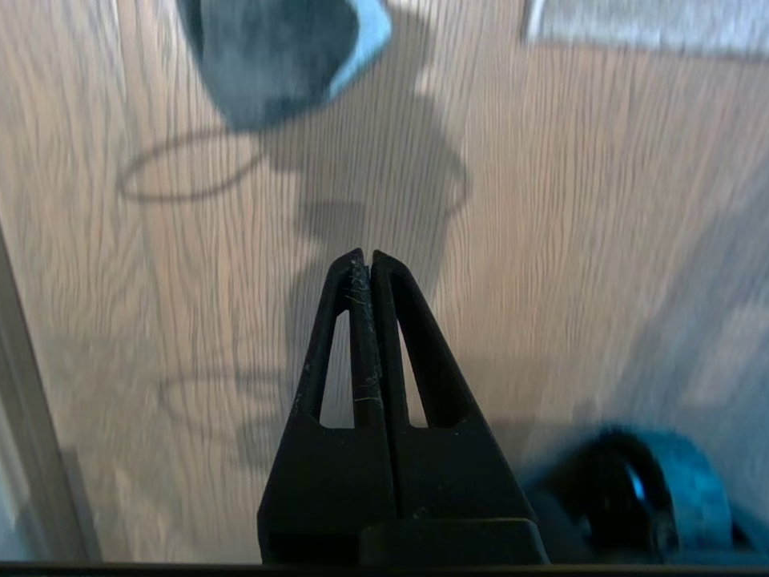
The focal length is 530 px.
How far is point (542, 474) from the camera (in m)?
0.593
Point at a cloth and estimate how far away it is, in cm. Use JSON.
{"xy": [275, 55], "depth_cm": 34.5}
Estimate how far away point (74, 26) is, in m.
0.360
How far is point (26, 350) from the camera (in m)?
0.480
